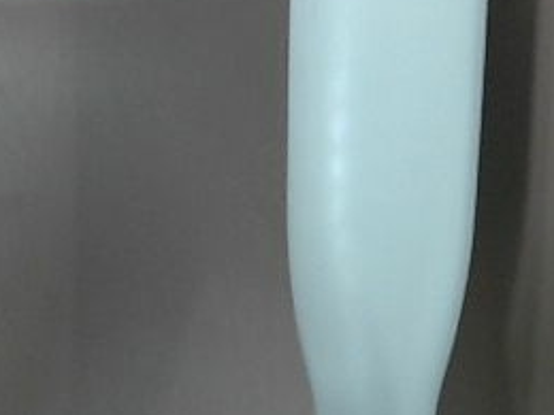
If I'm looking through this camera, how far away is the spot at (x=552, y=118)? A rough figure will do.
around 23 cm
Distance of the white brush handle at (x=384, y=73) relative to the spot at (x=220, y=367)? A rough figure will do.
around 10 cm
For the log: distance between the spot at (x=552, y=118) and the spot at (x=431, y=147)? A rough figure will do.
around 6 cm
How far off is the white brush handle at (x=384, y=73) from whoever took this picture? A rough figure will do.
around 18 cm
